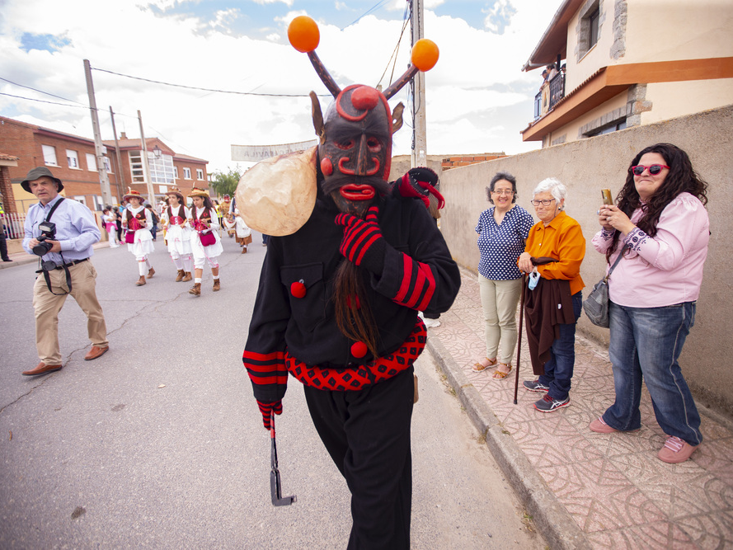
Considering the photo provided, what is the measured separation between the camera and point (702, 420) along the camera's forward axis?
2.68 metres

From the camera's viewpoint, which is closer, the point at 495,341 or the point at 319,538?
the point at 319,538

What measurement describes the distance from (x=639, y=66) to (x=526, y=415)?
344 inches

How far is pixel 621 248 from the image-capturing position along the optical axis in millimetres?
2427

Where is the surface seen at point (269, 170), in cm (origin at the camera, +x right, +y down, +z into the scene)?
(-34, -37, 134)

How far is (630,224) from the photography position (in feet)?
7.20

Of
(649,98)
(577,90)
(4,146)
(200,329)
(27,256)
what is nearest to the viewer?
(200,329)

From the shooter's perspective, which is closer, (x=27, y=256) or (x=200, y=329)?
(x=200, y=329)

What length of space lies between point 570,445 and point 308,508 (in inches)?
69.7

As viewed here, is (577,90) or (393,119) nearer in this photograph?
(393,119)

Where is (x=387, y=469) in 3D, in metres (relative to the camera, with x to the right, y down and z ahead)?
(0.08, 0.71, 1.38)

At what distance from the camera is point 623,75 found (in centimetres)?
797

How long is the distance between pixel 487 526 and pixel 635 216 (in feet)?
6.76

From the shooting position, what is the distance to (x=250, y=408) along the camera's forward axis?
3.32 m

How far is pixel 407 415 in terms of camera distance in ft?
4.91

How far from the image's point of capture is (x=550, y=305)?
2.86 metres

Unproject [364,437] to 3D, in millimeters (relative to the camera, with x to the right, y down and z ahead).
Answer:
(-8, 595, 1386)

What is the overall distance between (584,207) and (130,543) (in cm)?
477

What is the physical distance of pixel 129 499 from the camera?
7.70ft

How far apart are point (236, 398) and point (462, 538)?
2.29 meters

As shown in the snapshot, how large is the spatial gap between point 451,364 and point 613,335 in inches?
67.3

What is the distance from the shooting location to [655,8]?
8.30 meters

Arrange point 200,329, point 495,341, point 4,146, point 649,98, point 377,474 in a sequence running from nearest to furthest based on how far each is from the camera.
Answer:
point 377,474 < point 495,341 < point 200,329 < point 649,98 < point 4,146
